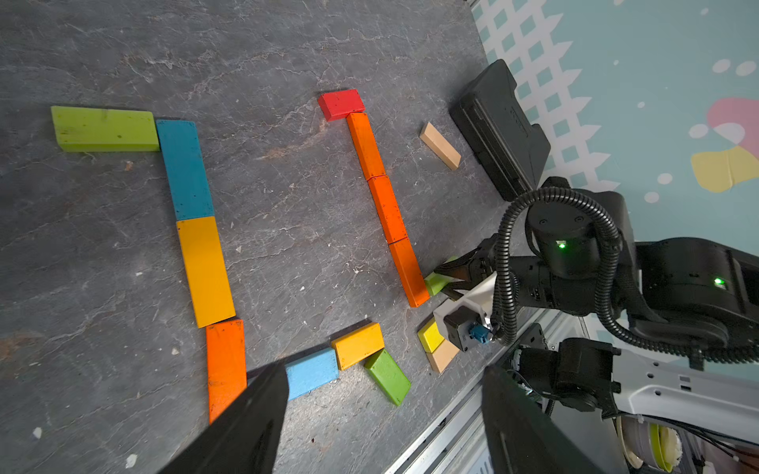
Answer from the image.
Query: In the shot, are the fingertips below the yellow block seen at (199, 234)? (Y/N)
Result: Y
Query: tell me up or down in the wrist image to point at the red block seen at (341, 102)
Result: up
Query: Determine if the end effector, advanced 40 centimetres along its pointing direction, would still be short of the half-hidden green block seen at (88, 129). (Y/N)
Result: N
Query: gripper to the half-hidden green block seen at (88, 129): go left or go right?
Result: left
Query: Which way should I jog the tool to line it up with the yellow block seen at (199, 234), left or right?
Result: left
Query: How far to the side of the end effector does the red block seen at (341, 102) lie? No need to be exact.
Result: left 6 centimetres
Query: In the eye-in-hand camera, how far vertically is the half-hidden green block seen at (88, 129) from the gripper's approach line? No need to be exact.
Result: up 6 centimetres
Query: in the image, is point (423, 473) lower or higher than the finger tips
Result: lower
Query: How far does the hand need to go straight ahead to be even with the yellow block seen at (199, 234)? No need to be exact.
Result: about 15 centimetres
